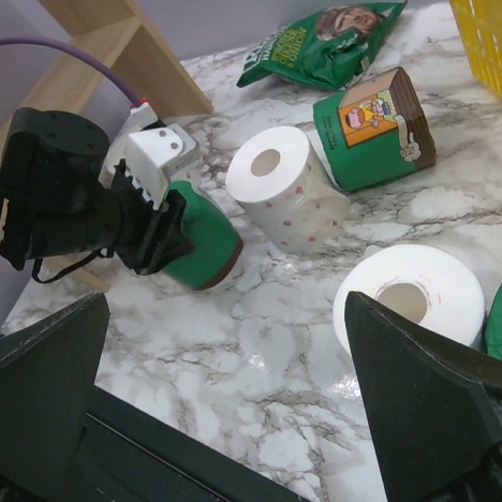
If the green-wrapped paper towel roll at (201, 270) were nudged slightly to the left in the image, would the gap between it and the white roll at (277, 179) in the photo shrink?
A. no
B. yes
A
If a gripper meant to grasp the rightmost of the green-wrapped paper towel roll at (201, 270) or the white roll at (277, 179) in the image slipped onto the other one, which did it end up grasping?
A. the green-wrapped paper towel roll
B. the white roll
A
